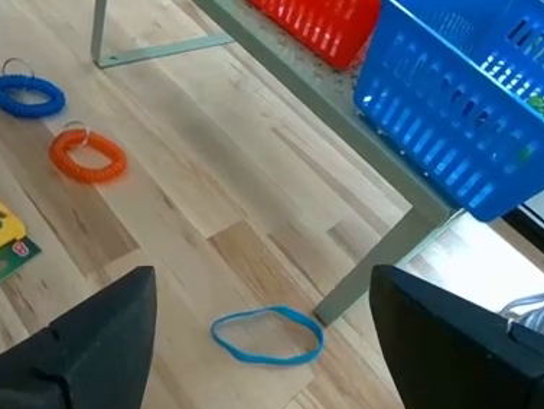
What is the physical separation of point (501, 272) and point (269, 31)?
1.003 ft

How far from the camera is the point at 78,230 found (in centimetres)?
30.7

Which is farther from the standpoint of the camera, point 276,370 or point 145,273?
point 276,370

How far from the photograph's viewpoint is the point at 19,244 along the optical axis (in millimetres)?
284

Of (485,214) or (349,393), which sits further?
(349,393)

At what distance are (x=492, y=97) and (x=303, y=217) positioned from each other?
0.706ft

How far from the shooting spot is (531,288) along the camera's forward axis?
43.5 centimetres

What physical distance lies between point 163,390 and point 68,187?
0.527 ft

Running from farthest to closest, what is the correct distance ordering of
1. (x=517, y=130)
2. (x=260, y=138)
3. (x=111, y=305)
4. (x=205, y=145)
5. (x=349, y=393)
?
(x=260, y=138) > (x=205, y=145) > (x=349, y=393) > (x=517, y=130) > (x=111, y=305)

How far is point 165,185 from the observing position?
0.359m

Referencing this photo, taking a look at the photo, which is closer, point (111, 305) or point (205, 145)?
point (111, 305)

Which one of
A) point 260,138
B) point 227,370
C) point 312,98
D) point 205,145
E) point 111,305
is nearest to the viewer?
point 111,305

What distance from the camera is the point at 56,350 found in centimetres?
6.2

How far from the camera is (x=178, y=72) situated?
1.496 ft

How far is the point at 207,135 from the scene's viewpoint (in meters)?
0.413

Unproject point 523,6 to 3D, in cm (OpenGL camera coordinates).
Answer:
(15.4, 12.3, -30.0)

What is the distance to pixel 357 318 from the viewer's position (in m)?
0.347

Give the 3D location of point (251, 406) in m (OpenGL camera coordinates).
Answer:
(-0.013, -0.121, -0.278)

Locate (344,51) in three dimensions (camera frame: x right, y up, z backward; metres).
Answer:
(0.040, 0.087, -0.268)

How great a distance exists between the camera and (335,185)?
430mm

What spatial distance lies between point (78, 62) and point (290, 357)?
1.047 feet

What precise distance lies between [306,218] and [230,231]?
0.071 metres

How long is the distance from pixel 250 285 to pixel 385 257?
10.5 centimetres
